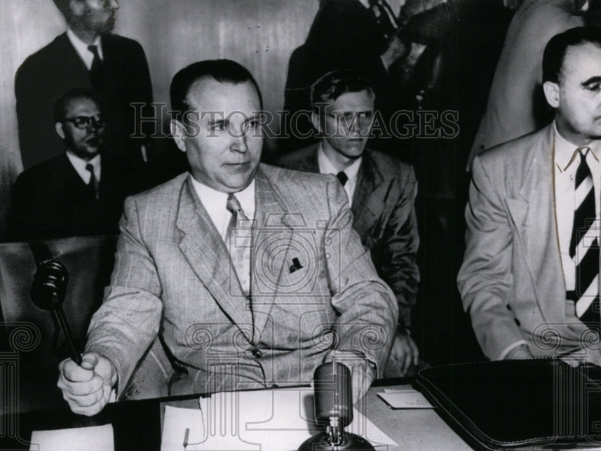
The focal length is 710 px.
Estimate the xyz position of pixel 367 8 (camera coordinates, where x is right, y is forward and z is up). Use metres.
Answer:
(0.24, 2.51, 0.77)

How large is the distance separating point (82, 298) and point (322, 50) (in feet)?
3.99

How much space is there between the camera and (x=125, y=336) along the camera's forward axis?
8.06 ft

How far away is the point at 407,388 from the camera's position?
248 cm

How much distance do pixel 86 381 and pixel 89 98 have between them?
0.99 meters

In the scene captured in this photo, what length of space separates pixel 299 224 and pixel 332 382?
1.86 feet

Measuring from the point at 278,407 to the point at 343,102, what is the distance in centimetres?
110

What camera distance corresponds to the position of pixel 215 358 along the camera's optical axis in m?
2.48

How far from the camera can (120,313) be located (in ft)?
8.09

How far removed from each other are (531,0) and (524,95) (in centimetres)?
34

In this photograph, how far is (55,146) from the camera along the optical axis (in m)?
2.50

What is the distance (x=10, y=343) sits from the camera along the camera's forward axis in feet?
8.24

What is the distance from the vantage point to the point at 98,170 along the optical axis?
2500mm

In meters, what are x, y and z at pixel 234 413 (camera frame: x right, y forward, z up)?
(-0.23, 2.47, -0.66)

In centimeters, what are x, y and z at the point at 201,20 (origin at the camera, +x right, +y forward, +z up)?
(-35, 248, 72)

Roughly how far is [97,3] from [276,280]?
1159 mm

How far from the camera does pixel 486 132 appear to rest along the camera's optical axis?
2.55 metres

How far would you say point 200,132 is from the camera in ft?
8.13
